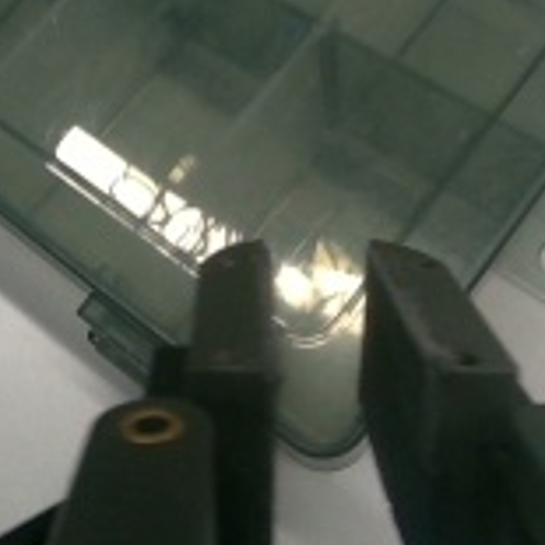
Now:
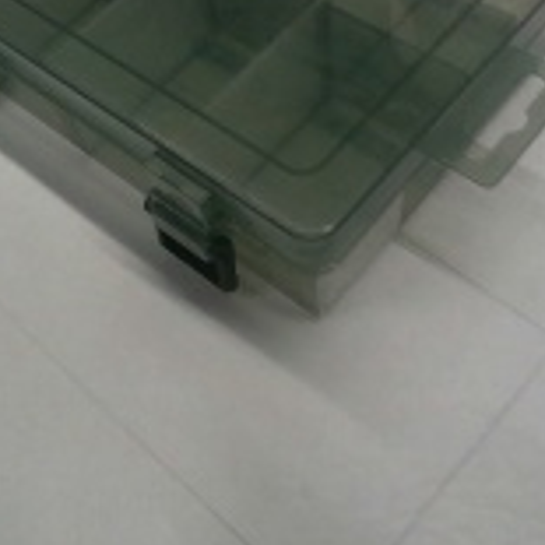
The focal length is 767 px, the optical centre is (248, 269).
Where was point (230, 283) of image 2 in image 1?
hidden
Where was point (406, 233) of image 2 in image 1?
hidden
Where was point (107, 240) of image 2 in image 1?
[51, 348]
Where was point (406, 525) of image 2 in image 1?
out of view
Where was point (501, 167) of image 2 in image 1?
out of view
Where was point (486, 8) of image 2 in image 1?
out of view
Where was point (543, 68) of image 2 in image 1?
out of view
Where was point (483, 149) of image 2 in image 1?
out of view
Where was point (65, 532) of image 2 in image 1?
out of view
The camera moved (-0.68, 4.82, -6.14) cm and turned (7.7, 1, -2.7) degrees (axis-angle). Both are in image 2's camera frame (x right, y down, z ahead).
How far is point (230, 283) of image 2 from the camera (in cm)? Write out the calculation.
In image 1: hidden, so can't triangulate
Estimated depth ≈ 21.1 cm
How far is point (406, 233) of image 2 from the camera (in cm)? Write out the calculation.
In image 1: hidden, so can't triangulate
Estimated depth ≈ 22.1 cm
